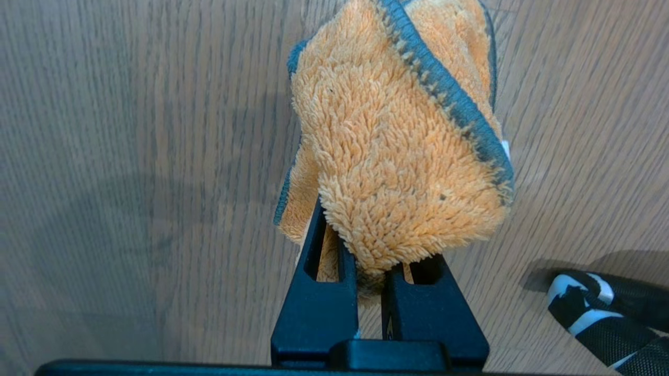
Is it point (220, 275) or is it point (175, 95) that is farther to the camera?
point (220, 275)

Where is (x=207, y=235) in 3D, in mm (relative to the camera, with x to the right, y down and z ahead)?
(-102, 35, 268)

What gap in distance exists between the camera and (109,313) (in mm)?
306

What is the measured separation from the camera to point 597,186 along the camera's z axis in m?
0.247

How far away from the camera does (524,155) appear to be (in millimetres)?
237

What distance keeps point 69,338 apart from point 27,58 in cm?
25.6

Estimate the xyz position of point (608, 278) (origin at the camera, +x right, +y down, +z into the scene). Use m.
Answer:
(0.204, 0.065, 0.252)

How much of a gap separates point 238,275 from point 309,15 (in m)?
0.207

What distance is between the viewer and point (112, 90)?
0.215 m

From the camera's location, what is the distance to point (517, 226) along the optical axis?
0.862 ft

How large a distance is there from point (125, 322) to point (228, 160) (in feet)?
0.652

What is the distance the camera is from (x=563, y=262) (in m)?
0.278

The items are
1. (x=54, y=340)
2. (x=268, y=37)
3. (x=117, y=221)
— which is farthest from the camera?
(x=54, y=340)

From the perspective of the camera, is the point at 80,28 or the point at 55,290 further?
the point at 55,290

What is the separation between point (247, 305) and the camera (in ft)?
0.986

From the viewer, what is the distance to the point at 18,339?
32.0 centimetres

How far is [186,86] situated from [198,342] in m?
0.239

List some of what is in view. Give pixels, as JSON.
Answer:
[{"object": "black-and-white banded cable", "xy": [601, 314]}, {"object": "cloth", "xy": [398, 157]}]
